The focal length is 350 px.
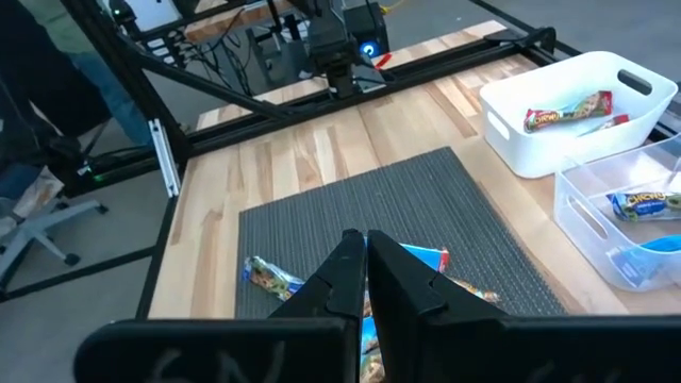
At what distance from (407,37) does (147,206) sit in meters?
2.354

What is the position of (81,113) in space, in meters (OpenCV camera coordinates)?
(-2.176, -0.641, 2.902)

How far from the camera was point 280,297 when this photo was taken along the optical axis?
41.7 cm

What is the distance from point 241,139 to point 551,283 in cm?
59.8

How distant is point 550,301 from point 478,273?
0.073m

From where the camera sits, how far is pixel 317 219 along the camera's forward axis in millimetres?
515

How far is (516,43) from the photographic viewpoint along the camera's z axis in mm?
686

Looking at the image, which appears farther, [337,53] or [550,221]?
[337,53]

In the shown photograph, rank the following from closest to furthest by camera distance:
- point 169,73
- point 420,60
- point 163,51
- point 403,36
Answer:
point 169,73 < point 420,60 < point 163,51 < point 403,36

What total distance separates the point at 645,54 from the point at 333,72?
7.354 ft

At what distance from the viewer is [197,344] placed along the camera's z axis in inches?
1.33

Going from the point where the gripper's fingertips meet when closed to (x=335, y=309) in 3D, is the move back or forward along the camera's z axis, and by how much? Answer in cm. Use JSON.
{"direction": "back", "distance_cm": 4.9}

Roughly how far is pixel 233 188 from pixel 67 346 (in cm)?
149.4

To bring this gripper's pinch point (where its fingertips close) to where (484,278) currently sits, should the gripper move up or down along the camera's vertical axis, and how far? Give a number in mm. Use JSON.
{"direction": "down", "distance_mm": 81}

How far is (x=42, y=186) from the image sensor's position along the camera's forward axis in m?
2.140

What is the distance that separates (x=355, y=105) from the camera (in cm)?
71.4

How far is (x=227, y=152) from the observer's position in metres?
0.714

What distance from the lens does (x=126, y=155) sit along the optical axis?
0.773 m

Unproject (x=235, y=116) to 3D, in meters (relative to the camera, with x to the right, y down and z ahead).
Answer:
(-0.237, -0.168, 0.799)

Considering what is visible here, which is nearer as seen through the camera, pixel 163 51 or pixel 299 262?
pixel 299 262

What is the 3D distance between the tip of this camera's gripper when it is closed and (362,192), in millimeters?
424

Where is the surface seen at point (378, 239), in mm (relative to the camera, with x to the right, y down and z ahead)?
(11, 14, 96)

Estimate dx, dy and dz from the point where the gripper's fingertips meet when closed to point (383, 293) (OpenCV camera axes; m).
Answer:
(0.000, 0.007, -0.026)

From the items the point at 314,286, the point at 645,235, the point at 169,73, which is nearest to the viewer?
the point at 314,286

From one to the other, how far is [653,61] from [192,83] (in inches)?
96.20

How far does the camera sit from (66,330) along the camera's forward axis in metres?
1.564

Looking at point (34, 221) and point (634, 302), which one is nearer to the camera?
point (634, 302)
